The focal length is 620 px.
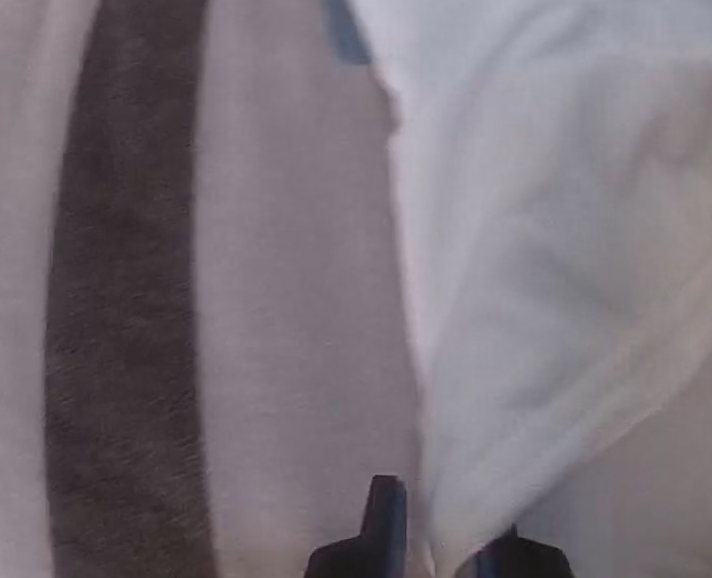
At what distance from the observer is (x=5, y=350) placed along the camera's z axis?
0.13 metres

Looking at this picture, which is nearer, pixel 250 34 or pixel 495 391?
pixel 495 391

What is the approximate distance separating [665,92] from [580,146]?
0.134ft

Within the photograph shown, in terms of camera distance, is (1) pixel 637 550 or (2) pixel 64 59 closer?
(1) pixel 637 550

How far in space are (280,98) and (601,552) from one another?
0.468ft

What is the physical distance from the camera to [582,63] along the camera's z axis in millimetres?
162

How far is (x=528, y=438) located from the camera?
12.2 centimetres

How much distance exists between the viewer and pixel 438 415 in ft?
0.41

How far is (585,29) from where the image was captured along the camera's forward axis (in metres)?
0.17

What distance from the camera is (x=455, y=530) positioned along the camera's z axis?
0.363 ft

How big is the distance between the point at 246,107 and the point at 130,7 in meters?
0.06

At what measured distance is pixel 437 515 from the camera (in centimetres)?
11.5

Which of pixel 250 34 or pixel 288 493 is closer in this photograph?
pixel 288 493

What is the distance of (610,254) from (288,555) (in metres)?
0.10

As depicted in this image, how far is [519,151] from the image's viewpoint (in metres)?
0.15

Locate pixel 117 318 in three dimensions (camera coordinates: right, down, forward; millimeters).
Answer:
(-56, 6, 138)

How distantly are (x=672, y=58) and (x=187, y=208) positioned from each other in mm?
151

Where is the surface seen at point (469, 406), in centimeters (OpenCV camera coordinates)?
(2.3, 2.4, 12.5)

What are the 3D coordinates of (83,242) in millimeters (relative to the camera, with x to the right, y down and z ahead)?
(-69, -12, 145)

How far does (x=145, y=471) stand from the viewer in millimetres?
126

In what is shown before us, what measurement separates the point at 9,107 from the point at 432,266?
13.3cm
